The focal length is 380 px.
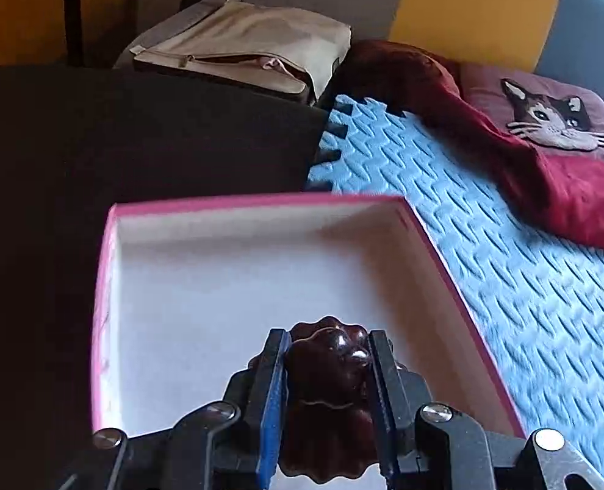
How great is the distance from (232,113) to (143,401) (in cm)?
28.5

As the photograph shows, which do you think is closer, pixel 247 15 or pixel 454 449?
pixel 454 449

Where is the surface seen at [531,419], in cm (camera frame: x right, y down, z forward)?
(14.0, 11.0, 18.3)

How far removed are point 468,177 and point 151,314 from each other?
30.4cm

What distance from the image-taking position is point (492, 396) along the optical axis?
6.52 inches

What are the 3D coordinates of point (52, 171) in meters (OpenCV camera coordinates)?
(-0.218, -0.063, 0.270)

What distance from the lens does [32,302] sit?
194 mm

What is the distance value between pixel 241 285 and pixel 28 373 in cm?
14.2

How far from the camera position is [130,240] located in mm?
205

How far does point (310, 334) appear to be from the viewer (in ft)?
0.40

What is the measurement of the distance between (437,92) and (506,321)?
28.8 cm

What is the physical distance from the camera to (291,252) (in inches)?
9.10

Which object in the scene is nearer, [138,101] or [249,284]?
[249,284]

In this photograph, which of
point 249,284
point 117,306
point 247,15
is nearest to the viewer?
point 117,306

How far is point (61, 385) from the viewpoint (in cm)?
16.6

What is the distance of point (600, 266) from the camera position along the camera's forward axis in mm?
295

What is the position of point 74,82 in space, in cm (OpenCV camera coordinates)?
(-28.5, -19.8, 37.0)

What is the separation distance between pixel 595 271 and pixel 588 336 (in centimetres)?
9.3

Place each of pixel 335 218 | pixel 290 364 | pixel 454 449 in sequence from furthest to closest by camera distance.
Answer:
pixel 335 218, pixel 290 364, pixel 454 449

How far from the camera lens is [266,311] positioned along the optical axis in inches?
7.98

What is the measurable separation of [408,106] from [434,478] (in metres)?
0.44

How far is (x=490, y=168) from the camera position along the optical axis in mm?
352

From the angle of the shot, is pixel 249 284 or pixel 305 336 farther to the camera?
pixel 249 284
